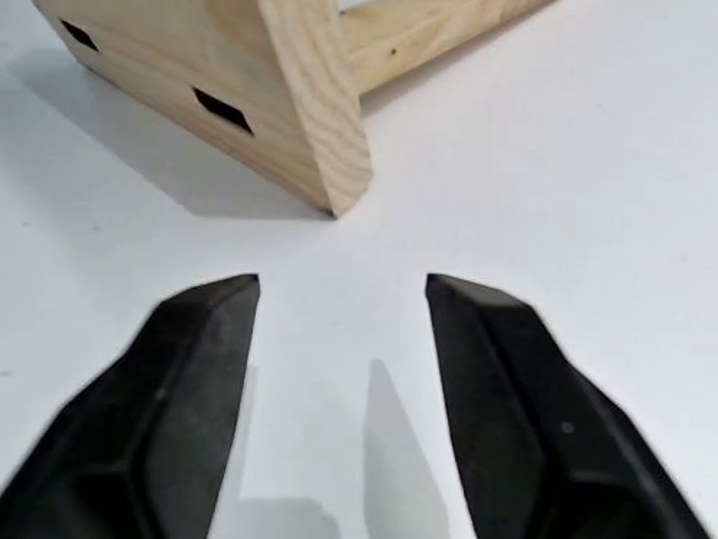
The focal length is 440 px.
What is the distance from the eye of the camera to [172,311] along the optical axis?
0.074 metres

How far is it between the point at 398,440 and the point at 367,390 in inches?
0.63

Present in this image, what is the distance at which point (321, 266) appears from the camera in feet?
0.518

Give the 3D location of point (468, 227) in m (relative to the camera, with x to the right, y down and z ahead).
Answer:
(0.039, -0.015, 0.162)

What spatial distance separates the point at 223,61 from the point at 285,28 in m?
0.036

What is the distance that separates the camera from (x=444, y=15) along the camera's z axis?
20.7cm

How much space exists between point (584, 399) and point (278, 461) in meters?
0.085

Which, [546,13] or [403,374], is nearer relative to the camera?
[403,374]

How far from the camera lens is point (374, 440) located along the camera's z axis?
0.393 feet

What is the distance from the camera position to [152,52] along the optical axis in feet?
0.574

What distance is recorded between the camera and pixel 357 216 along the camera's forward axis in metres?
0.171

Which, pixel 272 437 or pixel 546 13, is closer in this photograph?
pixel 272 437

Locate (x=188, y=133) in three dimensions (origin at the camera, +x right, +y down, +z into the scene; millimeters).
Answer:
(-86, -68, 216)

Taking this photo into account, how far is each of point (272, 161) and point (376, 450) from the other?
0.367ft

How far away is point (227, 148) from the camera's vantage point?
0.637 feet

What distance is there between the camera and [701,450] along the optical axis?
0.372 ft

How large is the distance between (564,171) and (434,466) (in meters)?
0.123

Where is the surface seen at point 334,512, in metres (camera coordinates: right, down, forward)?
(-0.006, 0.061, 0.110)

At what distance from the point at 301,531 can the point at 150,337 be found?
7.0cm

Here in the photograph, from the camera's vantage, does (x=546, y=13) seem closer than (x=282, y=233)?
No

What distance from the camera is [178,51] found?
0.512ft

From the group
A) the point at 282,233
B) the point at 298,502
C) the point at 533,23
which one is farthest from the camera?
the point at 533,23

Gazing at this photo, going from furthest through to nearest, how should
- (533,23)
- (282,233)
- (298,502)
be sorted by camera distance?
(533,23)
(282,233)
(298,502)
